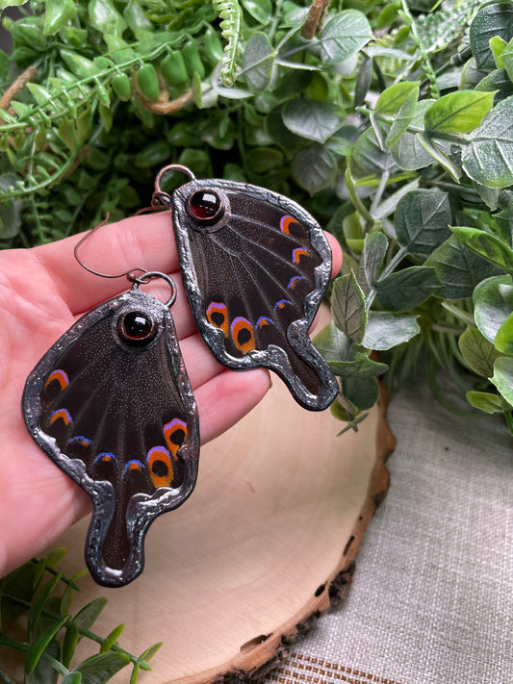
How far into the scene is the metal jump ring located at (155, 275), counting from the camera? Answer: 0.233 metres.
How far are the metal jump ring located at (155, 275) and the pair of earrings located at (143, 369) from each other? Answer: 0.024 metres.
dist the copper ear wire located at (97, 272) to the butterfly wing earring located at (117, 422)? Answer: 0.039 metres.
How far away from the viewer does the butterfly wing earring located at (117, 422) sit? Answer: 0.219 metres.
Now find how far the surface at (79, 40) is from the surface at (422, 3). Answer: 0.090 metres.
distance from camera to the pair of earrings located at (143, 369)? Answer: 0.224 metres.
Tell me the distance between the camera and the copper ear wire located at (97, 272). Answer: 0.236 metres.
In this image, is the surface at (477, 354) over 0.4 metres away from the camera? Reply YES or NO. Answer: NO.
